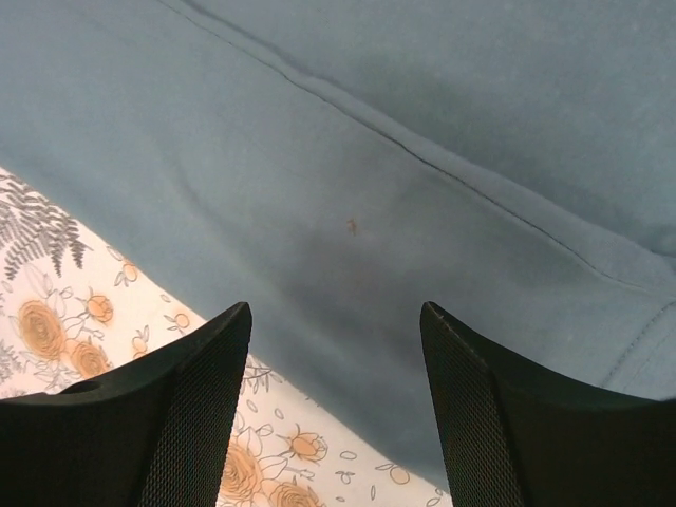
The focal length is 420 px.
Straight-line distance, the surface at (149, 157) to the surface at (409, 208)?
Options: 5.8 cm | 12.7 cm | 27.8 cm | 2.6 cm
12.7 cm
camera to the surface at (200, 446) distance pls
Options: 6.5 cm | 9.7 cm
9.7 cm
Compute the depth of the surface at (409, 208) in camera coordinates.
Options: 9.4 cm | 16.2 cm
16.2 cm
Which is closer: the surface at (436, 281), the surface at (149, 157)?
Options: the surface at (149, 157) | the surface at (436, 281)
the surface at (436, 281)
